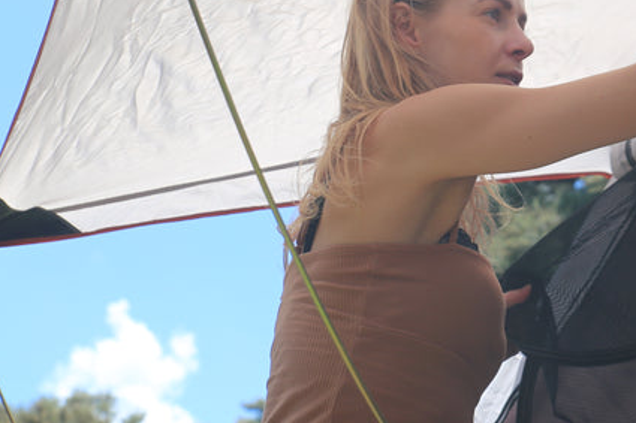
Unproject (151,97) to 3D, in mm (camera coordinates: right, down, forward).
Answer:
(-331, -230, 2584)

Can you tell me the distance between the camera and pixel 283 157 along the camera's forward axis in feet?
9.62

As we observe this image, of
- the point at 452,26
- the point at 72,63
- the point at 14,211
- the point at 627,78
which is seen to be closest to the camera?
the point at 627,78

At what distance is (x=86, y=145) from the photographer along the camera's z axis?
8.82ft

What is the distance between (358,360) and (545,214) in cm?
739

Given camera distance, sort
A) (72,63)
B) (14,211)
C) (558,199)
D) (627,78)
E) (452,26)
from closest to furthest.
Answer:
(627,78)
(452,26)
(72,63)
(14,211)
(558,199)

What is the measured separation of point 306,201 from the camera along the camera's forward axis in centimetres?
188

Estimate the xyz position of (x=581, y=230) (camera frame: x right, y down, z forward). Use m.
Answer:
(0.47, 0.04, 2.21)

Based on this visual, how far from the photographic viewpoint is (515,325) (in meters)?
2.17

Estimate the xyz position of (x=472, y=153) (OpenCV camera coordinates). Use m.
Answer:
(0.20, -0.08, 1.67)

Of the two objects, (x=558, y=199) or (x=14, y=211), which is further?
(x=558, y=199)

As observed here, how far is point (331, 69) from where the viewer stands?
2.68 metres

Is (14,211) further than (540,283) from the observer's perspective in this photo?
Yes

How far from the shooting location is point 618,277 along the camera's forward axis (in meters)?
2.05

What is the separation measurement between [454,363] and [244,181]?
146 centimetres

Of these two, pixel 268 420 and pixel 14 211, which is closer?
pixel 268 420

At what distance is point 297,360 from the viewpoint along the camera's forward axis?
68.6 inches

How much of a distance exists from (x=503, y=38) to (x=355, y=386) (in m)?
0.64

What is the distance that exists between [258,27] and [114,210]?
2.42ft

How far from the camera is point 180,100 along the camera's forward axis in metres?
2.63

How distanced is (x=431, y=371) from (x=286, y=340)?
0.22 metres

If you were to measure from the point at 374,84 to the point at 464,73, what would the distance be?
0.14 meters

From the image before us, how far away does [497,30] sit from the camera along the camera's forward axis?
1.98m
